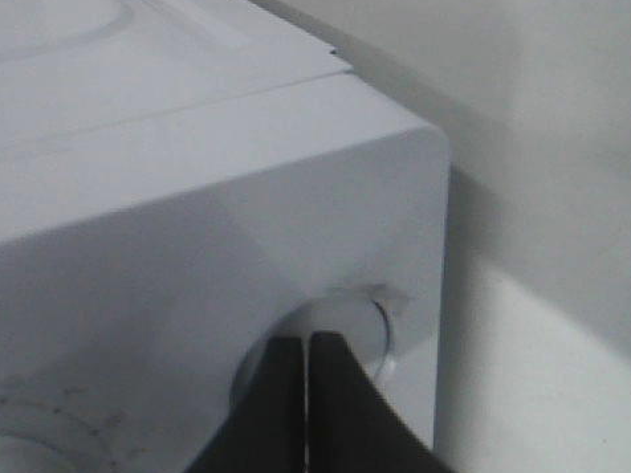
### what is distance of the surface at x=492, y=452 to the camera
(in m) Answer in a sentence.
The surface at x=492, y=452 lies at roughly 0.164 m from the camera.

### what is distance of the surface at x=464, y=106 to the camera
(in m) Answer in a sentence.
The surface at x=464, y=106 lies at roughly 0.139 m from the camera.

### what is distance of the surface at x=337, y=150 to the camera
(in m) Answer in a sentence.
The surface at x=337, y=150 lies at roughly 0.111 m from the camera.

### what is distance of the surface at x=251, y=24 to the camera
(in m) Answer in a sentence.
The surface at x=251, y=24 lies at roughly 0.175 m from the camera.

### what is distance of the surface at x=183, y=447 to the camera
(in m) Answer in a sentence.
The surface at x=183, y=447 lies at roughly 0.118 m from the camera.

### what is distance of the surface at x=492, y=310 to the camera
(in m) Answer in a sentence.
The surface at x=492, y=310 lies at roughly 0.150 m from the camera.

